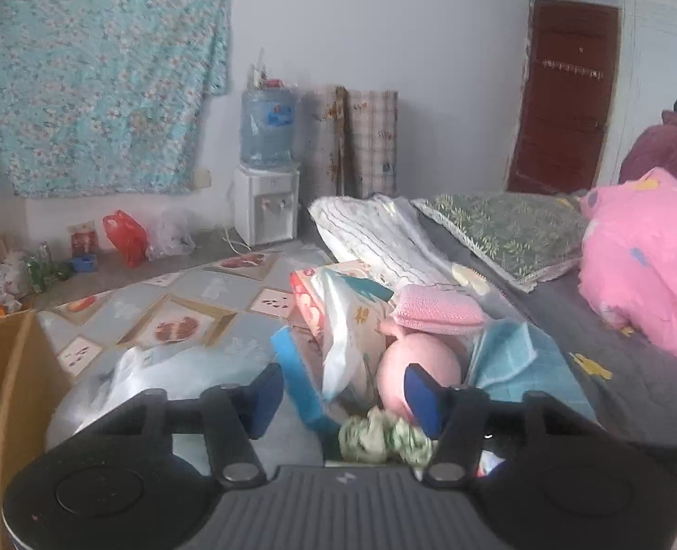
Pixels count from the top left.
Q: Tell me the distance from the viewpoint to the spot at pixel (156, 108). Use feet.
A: 4.4 ft
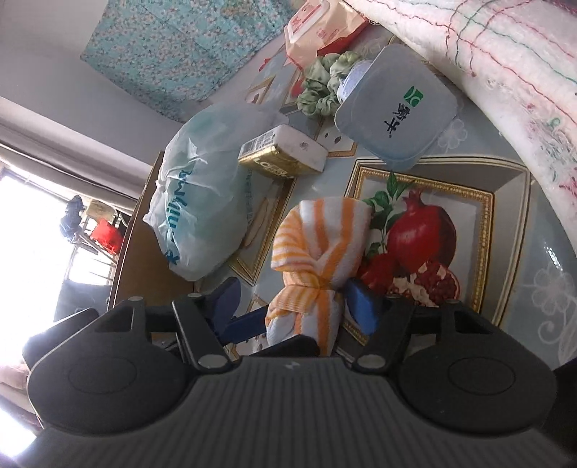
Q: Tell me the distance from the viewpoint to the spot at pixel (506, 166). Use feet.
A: 0.3 ft
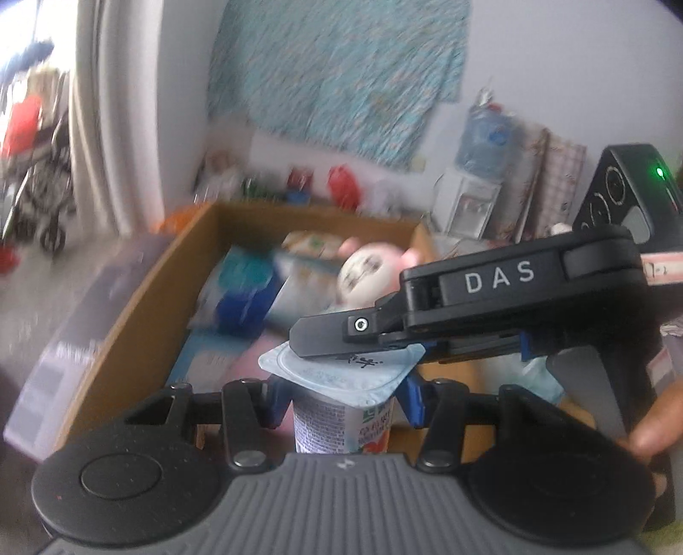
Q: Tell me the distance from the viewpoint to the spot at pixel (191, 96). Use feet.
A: 4.2 ft
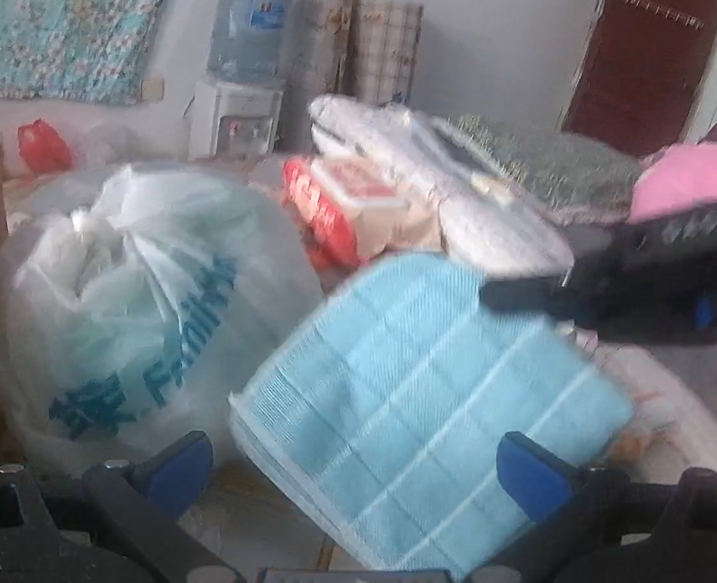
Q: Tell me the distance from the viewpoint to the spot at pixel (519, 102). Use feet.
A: 7.7 ft
